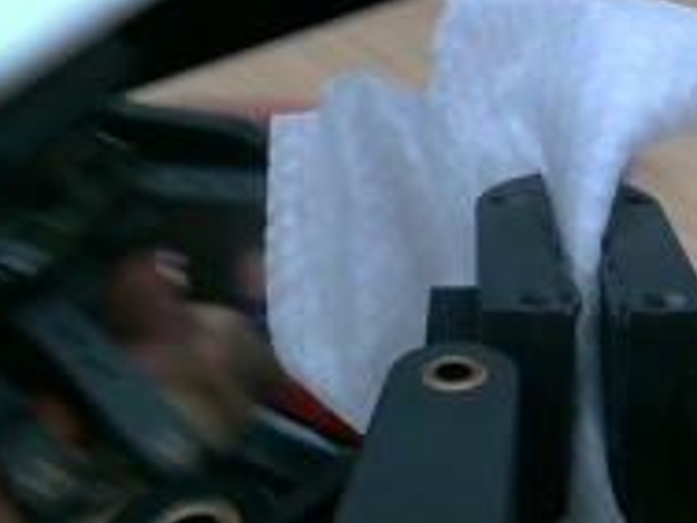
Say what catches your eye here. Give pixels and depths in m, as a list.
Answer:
- crumpled white wipe (528, 124): 0.124 m

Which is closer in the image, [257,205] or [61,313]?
[61,313]

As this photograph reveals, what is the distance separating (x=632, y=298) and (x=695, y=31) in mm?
64

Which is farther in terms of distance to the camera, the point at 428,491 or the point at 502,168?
the point at 502,168

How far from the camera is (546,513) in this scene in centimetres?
8.3

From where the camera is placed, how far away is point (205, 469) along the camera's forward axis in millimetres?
165

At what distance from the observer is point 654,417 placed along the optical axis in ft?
0.248

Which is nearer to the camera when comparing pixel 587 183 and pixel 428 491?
pixel 428 491

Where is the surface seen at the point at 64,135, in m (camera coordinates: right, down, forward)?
(-0.064, -0.030, 0.200)

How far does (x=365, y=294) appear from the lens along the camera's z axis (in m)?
0.141

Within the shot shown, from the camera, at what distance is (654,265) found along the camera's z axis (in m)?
0.080

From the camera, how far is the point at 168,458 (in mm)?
164

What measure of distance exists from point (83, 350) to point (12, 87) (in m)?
0.055

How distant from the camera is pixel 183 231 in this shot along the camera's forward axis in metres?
0.207

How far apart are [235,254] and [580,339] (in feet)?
0.461

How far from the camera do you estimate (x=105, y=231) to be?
0.655 feet

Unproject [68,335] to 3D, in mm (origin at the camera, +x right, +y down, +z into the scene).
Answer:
(-56, 15, 179)
